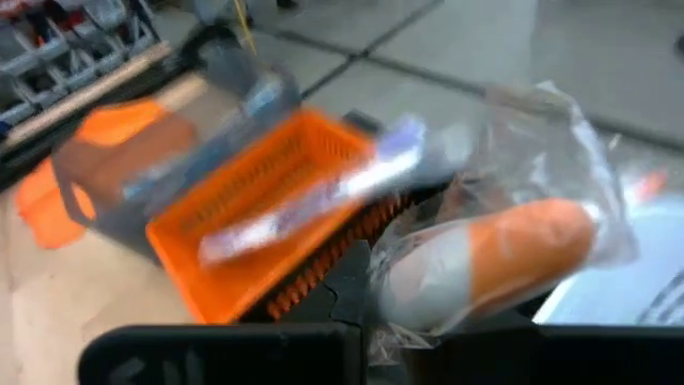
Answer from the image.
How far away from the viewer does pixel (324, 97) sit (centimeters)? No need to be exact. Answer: 196 cm
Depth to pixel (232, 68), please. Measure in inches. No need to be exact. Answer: 14 in
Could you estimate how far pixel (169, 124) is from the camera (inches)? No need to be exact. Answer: 14 in
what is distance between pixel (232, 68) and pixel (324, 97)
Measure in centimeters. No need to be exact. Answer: 165 cm
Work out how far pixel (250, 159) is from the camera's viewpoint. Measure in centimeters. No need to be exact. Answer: 27 cm
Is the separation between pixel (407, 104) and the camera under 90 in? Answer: yes
